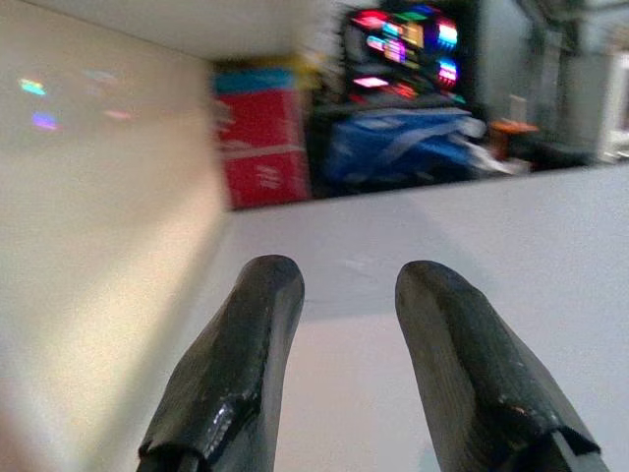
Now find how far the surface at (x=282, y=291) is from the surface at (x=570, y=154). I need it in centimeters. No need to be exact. The distance is about 91 centimeters.
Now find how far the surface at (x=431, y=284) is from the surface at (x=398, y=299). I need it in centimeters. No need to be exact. The distance is about 3 centimeters.
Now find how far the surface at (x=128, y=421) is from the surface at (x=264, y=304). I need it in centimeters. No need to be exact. The distance is about 22 centimeters.
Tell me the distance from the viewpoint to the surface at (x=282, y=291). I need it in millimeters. Maybe 82 millimeters.
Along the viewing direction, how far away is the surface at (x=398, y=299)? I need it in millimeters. That's 112 millimeters.
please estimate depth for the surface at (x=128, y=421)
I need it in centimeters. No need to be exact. The depth is 24 centimeters.
